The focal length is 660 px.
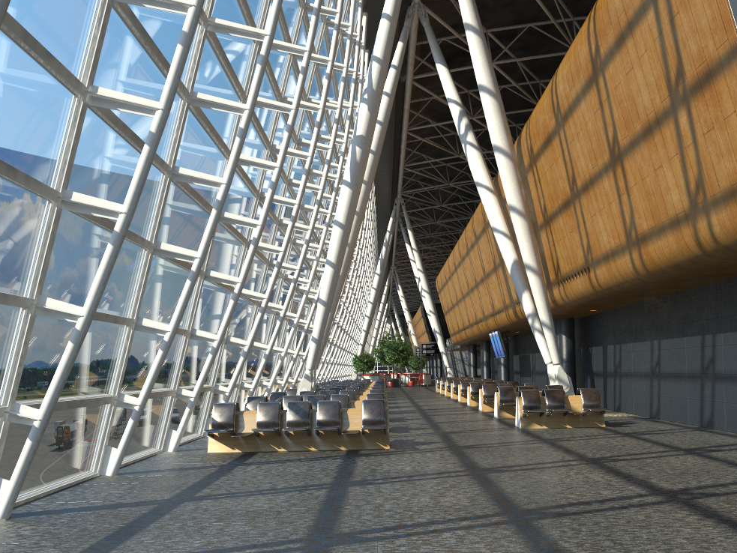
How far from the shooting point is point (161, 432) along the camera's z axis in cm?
1183

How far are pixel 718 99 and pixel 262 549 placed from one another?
8313 mm

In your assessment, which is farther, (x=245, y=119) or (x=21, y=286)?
(x=245, y=119)

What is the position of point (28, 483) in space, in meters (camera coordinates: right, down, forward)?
(-3.91, 2.37, 7.41)

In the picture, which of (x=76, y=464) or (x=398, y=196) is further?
(x=398, y=196)

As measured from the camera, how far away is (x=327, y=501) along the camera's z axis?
6.91 metres

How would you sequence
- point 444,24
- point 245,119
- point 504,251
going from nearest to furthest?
point 245,119
point 504,251
point 444,24

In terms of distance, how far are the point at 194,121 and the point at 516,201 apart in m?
10.8

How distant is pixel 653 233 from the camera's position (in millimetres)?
12035

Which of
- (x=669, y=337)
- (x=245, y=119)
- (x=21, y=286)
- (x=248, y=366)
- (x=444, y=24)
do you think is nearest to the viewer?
(x=21, y=286)

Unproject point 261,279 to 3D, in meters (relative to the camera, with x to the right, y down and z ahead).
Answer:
(-2.83, 0.08, 17.55)

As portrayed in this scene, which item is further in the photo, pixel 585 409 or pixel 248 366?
pixel 248 366

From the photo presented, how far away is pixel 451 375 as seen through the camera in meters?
52.0

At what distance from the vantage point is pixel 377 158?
74.8ft

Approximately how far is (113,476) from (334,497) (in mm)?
3747

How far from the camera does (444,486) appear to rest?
7.63m

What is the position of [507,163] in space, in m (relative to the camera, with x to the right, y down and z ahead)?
(3.86, -3.11, 18.78)

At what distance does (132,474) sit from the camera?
9165 mm

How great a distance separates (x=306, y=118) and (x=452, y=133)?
89.3ft

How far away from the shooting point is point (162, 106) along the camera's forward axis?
697 centimetres

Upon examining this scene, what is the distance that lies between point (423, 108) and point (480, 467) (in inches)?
1244

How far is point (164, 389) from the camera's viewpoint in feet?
37.8

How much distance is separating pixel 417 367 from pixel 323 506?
54857mm
